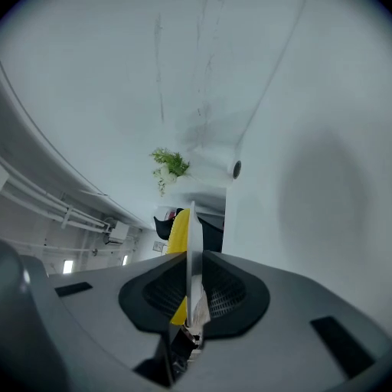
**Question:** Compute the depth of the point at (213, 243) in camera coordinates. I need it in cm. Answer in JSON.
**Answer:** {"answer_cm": 104.5}

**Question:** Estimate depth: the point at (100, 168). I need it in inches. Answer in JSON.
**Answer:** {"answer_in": 32.5}

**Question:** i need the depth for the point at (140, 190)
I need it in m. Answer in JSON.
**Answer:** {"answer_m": 1.092}

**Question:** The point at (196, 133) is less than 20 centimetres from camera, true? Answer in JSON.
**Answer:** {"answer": false}

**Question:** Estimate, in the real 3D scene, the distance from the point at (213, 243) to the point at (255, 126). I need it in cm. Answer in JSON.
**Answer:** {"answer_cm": 100.2}

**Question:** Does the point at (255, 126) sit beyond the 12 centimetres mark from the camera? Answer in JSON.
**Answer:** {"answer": true}

